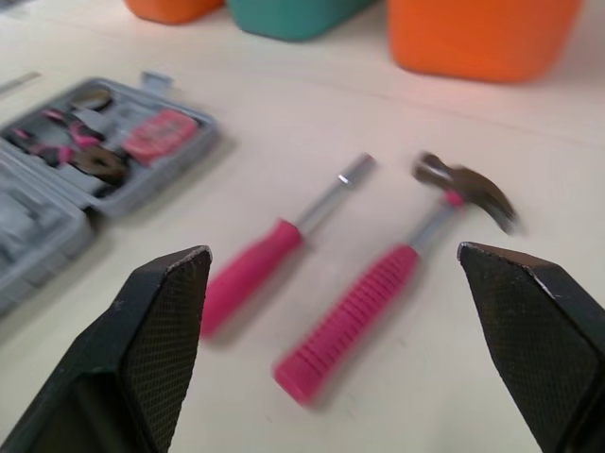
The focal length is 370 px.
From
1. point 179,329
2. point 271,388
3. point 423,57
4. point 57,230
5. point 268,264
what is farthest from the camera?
point 423,57

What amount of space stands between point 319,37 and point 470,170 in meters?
0.279

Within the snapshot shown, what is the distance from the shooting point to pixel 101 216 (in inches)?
10.68

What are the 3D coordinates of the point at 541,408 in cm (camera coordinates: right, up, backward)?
(4.4, -3.4, -6.9)

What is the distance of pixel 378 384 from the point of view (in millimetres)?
169

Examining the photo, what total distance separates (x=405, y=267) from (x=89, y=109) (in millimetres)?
345

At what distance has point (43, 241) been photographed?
0.258 m

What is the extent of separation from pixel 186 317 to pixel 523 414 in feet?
0.240

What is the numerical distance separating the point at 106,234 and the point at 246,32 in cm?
33.1

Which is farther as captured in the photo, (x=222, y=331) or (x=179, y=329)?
(x=222, y=331)

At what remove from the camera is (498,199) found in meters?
0.220

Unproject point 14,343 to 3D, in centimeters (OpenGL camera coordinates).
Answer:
(-16.9, -6.8, -21.3)

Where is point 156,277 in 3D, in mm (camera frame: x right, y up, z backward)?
(-29, -10, -71)

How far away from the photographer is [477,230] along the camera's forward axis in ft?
0.708

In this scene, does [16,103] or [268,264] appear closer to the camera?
[268,264]

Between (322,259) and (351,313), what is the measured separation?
0.046 m

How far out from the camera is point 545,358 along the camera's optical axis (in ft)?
0.221

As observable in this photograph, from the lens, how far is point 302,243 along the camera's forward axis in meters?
0.230

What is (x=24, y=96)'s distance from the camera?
0.428 metres

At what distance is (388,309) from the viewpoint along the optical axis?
0.193m

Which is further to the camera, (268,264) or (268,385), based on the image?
(268,264)

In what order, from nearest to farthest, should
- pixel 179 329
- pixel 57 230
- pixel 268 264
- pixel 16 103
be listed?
pixel 179 329 → pixel 268 264 → pixel 57 230 → pixel 16 103

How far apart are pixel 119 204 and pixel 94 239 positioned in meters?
0.030
